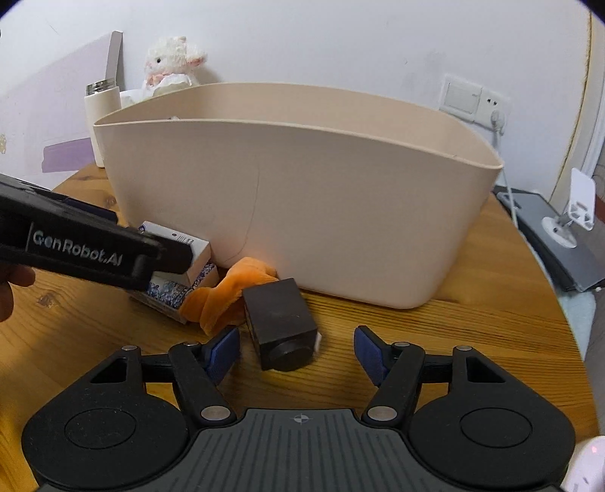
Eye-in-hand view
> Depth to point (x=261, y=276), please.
Looks like 0.168 meters.
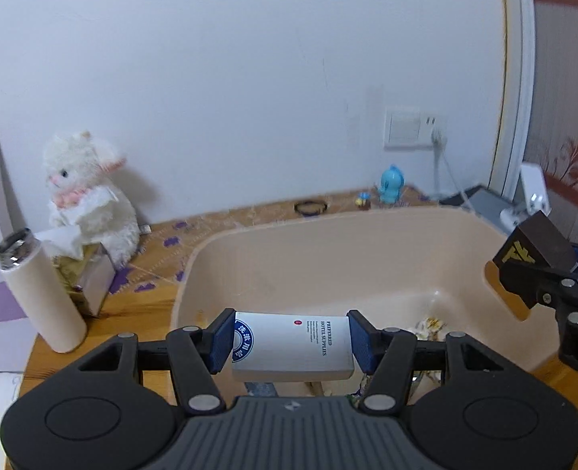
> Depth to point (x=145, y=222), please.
Looks like 0.548 meters.
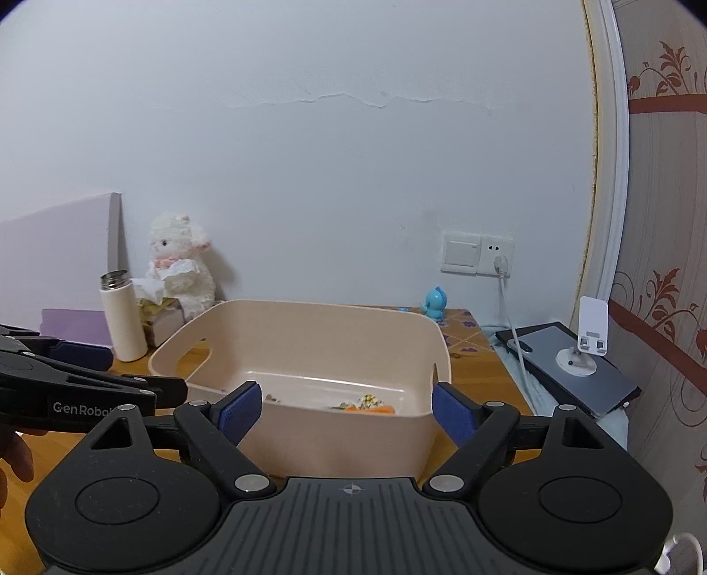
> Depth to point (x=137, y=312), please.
Looks like 0.494 meters.
